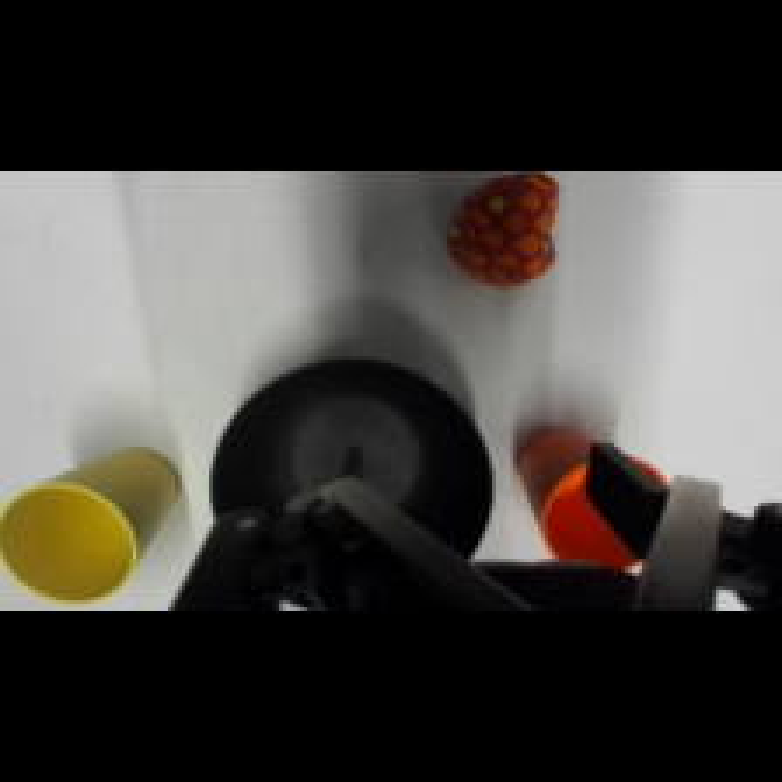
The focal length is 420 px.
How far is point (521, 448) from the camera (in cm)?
32.3
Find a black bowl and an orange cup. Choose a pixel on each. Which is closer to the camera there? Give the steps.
Black bowl: pixel (420, 448), depth ≈ 31.5 cm
Orange cup: pixel (556, 466), depth ≈ 26.2 cm
Depths: 26.2 < 31.5
Closer to the camera: orange cup
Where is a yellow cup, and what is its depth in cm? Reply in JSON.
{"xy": [75, 539], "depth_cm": 28.7}
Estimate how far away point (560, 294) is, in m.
0.297
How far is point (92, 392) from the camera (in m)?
0.303
